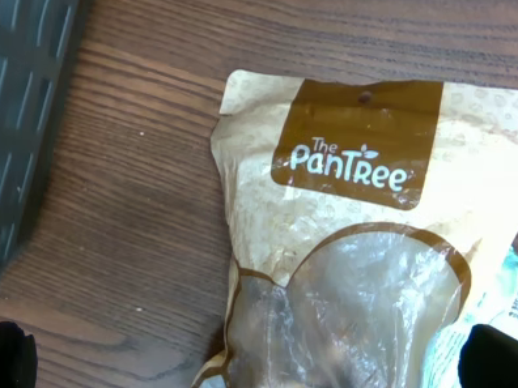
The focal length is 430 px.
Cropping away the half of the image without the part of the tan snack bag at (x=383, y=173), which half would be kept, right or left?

right

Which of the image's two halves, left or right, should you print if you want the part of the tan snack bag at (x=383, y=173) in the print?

right

